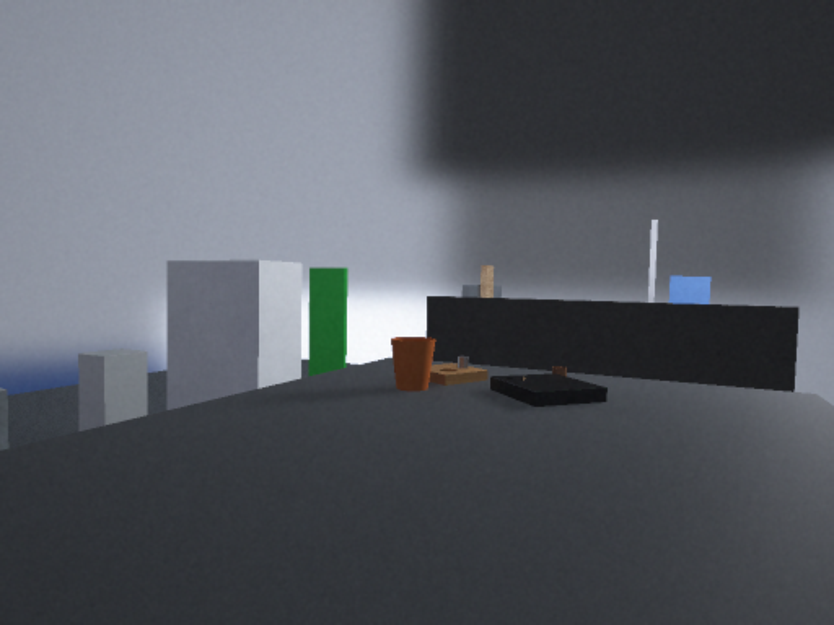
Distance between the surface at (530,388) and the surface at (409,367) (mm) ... 230
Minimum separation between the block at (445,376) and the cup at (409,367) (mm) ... 40
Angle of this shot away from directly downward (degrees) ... 87
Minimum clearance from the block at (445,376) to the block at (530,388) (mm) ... 79
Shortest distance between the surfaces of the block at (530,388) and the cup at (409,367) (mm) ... 120
